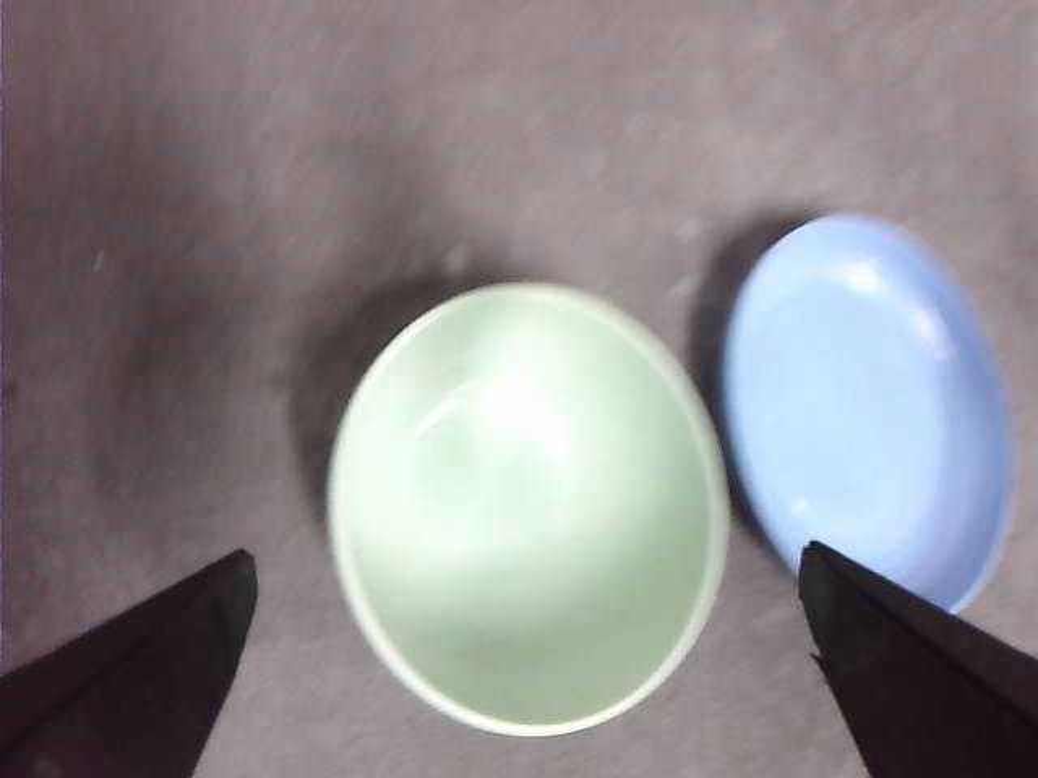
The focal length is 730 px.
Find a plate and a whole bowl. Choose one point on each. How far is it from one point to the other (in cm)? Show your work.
Plate: at (871, 410), depth ≈ 38.5 cm
Whole bowl: at (527, 508), depth ≈ 28.1 cm
Gap in the image plane ≈ 18.2 cm
Depth gap = 38.5 − 28.1 = 10.4 cm
Distance = √(gap in the image plane² + depth gap²) = √(18.2² + 10.4²) = 21.0 cm
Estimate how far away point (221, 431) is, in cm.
23.9
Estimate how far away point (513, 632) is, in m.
0.258
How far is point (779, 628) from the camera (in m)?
0.335
